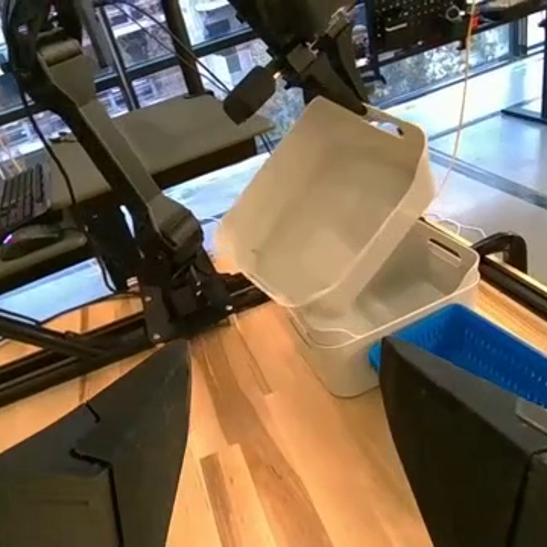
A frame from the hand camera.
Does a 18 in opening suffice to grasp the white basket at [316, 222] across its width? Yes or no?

Yes.

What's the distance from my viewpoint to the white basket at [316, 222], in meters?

The depth is 0.563 m.

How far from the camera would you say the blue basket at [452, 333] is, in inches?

Roughly 20.1 in from the viewpoint.

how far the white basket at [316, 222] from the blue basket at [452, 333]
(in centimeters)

18.7 cm

